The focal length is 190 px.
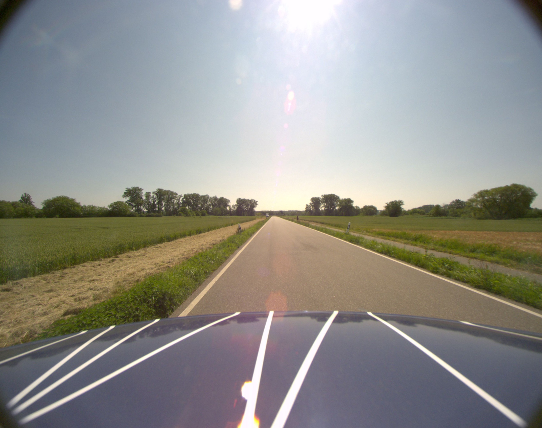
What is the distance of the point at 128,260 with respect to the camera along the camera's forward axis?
935 centimetres

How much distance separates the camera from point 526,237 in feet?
49.6

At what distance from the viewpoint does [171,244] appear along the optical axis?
13667 mm

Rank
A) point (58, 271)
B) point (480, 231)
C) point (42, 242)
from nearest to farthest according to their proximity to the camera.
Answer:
point (58, 271) → point (42, 242) → point (480, 231)

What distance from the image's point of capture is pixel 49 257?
7.69 meters

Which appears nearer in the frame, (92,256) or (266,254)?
(266,254)

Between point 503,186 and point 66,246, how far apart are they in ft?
425

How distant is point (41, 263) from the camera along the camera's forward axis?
6875 millimetres

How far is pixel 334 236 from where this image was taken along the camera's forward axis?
46.0 feet

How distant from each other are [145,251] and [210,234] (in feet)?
32.4

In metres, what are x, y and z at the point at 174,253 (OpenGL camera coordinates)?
(-5.40, -2.05, -10.51)

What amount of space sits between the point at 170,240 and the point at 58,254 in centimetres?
686

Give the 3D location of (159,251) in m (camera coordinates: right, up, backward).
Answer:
(-6.97, -2.16, -11.73)

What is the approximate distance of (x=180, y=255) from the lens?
944 cm

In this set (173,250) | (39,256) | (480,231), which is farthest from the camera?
(480,231)

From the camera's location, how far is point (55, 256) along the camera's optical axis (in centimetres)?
797

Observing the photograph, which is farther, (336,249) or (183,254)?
(183,254)

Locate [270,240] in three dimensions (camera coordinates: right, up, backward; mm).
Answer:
(-116, -1536, -12270)

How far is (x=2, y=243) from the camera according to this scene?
12726mm

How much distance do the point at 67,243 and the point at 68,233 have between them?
10.5m

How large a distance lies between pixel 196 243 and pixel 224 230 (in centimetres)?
1139

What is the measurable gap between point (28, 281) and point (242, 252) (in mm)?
7170

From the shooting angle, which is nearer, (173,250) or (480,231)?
(173,250)
